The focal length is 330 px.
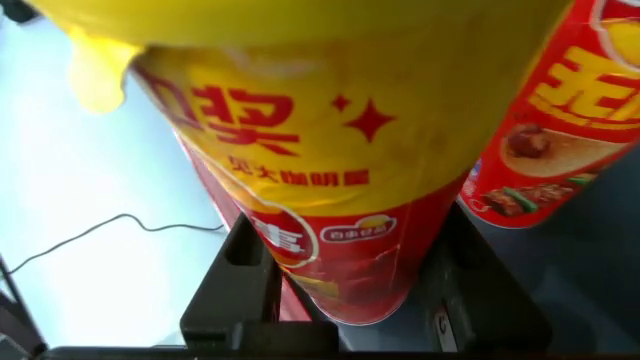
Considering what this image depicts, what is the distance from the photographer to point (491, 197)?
7.93 inches

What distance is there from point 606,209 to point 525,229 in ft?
0.18

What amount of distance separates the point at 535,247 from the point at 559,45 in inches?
5.53

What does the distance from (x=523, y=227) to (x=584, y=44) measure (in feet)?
0.45

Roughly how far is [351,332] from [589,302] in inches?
5.51

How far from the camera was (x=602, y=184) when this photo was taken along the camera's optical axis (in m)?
0.23

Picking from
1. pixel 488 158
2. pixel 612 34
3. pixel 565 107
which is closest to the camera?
pixel 612 34

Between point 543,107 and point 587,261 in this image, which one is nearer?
point 543,107

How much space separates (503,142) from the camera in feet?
0.54

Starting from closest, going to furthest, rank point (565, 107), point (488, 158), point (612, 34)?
1. point (612, 34)
2. point (565, 107)
3. point (488, 158)

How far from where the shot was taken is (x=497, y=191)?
0.634 ft

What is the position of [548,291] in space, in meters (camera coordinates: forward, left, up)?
(0.195, -0.138, -0.067)

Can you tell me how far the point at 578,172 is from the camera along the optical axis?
0.15 metres

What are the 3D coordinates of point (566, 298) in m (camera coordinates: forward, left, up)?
(0.192, -0.147, -0.070)

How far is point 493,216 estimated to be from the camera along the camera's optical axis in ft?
0.70

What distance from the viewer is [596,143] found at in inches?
5.34

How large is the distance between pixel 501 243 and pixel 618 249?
0.07 meters

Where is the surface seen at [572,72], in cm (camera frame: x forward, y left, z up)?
(11.9, -9.3, 3.9)

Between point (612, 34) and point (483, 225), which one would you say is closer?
point (612, 34)

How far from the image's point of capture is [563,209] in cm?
22.0

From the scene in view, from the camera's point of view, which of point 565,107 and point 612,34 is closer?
point 612,34

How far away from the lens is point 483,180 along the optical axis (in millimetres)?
197
